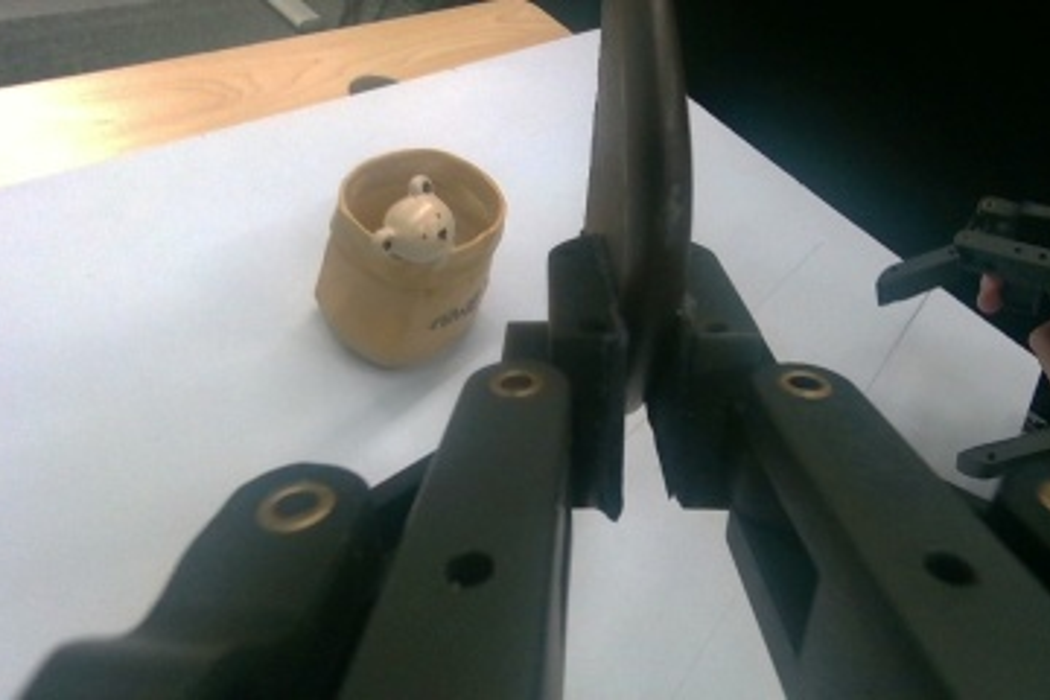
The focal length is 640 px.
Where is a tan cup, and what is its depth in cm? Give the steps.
Position in the image: (401, 304)
Edges: (376, 360), (438, 153)
Apparent size = √((438 − 376)² + (360 − 153)²) = 216 px
Real size ≈ 10.5 cm
Distance from the camera = focal length × real size / apparent size = 640 × 10.5 / 216 = 31.1 cm
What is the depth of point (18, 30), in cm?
122.0
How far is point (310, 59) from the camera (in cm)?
47.4
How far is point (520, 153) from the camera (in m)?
0.46
